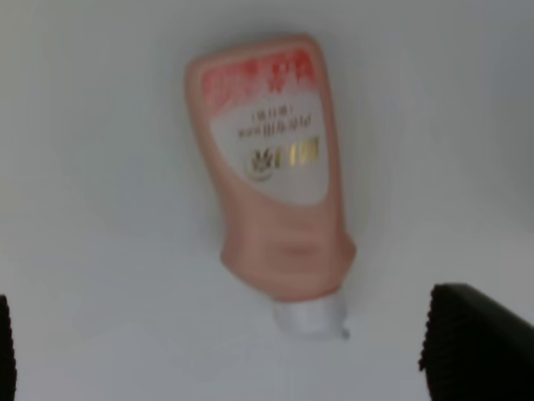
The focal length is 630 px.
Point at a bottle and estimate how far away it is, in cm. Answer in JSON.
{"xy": [259, 104], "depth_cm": 22.8}
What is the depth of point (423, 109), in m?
0.258
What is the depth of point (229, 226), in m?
0.242
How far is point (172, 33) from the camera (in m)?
0.256
